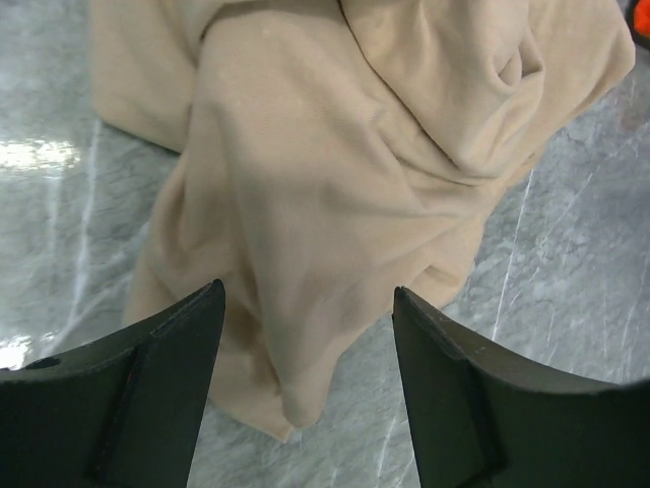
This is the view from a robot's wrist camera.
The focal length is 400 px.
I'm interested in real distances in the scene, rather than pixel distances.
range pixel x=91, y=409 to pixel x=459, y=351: 3 in
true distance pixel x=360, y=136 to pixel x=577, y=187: 11 in
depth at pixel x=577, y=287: 14 in
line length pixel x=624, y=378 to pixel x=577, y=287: 6 in
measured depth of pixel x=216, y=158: 6 in
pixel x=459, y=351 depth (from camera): 3 in
